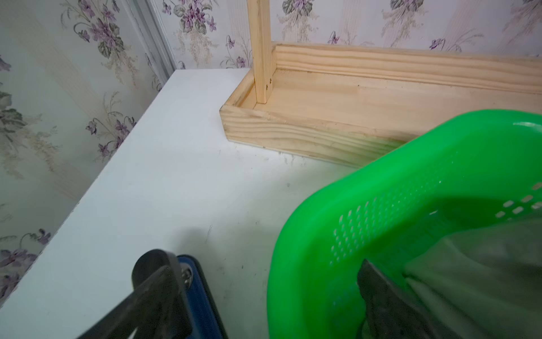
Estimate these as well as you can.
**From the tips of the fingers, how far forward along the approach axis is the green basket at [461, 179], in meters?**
Still 0.097 meters.

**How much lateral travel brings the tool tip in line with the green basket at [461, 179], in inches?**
For the green basket at [461, 179]: 7.4 inches right.

